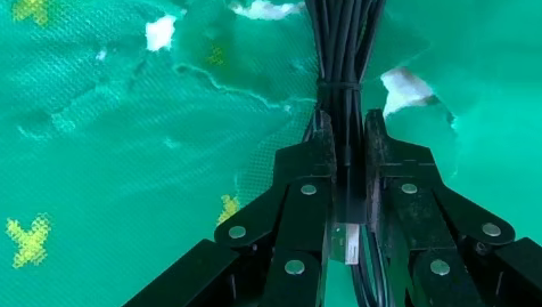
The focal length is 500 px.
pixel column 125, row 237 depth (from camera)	16.6 cm
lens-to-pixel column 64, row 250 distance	16.2 cm
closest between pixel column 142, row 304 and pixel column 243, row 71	pixel column 142, row 304
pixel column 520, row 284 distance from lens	8.8 cm
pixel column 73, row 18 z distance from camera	15.8 cm
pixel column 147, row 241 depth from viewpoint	16.7 cm
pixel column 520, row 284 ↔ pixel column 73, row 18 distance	14.4 cm
